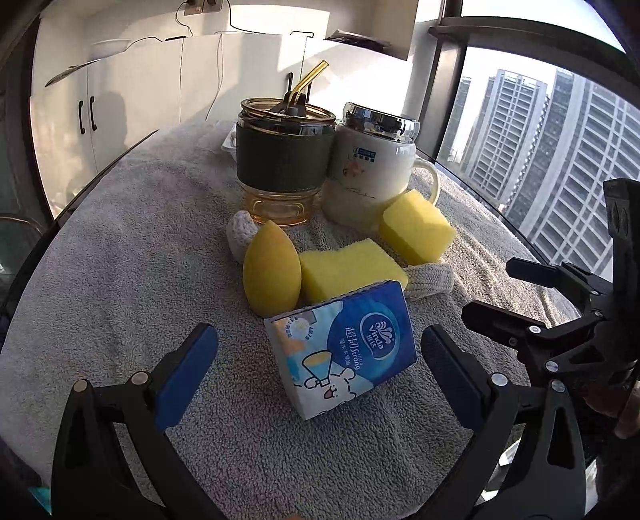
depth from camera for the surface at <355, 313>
0.115 meters
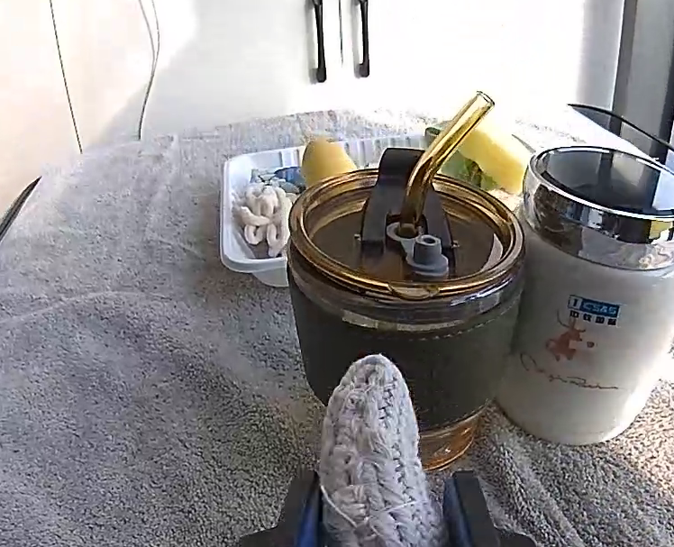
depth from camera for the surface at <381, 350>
0.181 meters
